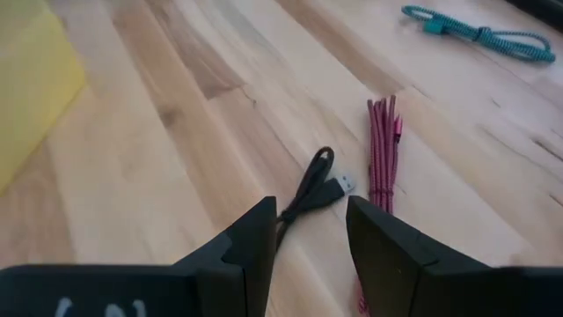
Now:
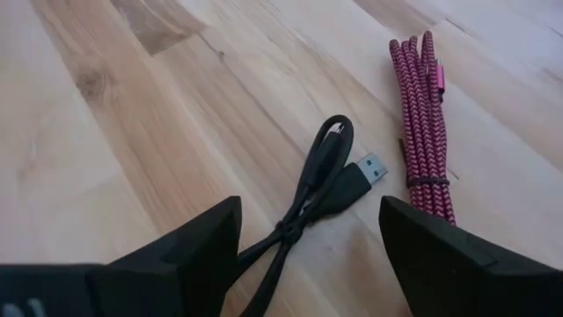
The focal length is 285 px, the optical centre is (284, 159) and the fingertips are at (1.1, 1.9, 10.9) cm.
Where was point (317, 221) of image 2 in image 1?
[307, 211]
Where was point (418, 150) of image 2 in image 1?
[377, 172]
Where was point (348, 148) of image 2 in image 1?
[330, 167]
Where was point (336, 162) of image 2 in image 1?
[321, 175]
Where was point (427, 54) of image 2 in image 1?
[391, 110]
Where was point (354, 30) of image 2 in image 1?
[345, 90]
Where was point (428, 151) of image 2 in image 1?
[382, 173]
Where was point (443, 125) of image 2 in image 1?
[396, 157]
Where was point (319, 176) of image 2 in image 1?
[310, 183]
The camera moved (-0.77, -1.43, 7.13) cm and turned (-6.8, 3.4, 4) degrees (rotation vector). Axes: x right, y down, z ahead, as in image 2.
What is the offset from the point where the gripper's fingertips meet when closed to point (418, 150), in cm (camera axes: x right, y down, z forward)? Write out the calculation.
Same point in image 1: (377, 172)
Lens distortion: small
Without the rotation = (377, 172) rotated by (6.8, -3.4, -4) degrees = (358, 132)
Parallax in x = 358 - 418 = -60 px
Pixels from centre = 358 - 284 = 74 px
Depth = (focal length * move right - pixels from centre * move ahead) / parallax = (285 * (-0.77) - 74 * 7.13) / (-60) = (-219.45 - 527.62) / (-60) = -747.07 / (-60) = 12.5 cm
Right of the camera = (x - centre x) * depth / focal length = (418 - 284) * 12.5 / 285 = 5.9 cm
Down from the camera = (y - centre y) * depth / focal length = (150 - 159) * 12.5 / 285 = -0.4 cm
From the fingertips = (right, down, depth) - fingertips = (5.9, -0.4, 12.5) - (1.1, 1.9, 10.9) = (4.8, -2.3, 1.6) cm
Between the fingers? no
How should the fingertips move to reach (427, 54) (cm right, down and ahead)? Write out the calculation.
Same point in image 1: (391, 110)
Lens distortion: small
Without the rotation = (391, 110) rotated by (6.8, -3.4, -4) degrees = (370, 69)
Parallax in x = 370 - 427 = -57 px
Pixels from centre = 370 - 284 = 86 px
Depth = (focal length * move right - pixels from centre * move ahead) / parallax = (285 * (-0.77) - 86 * 7.13) / (-57) = (-219.45 - 613.18) / (-57) = -832.63 / (-57) = 14.6 cm
Right of the camera = (x - centre x) * depth / focal length = (427 - 284) * 14.6 / 285 = 7.3 cm
Down from the camera = (y - centre y) * depth / focal length = (54 - 159) * 14.6 / 285 = -5.4 cm
From the fingertips = (right, down, depth) - fingertips = (7.3, -5.4, 14.6) - (1.1, 1.9, 10.9) = (6.2, -7.3, 3.7) cm
Between the fingers? no
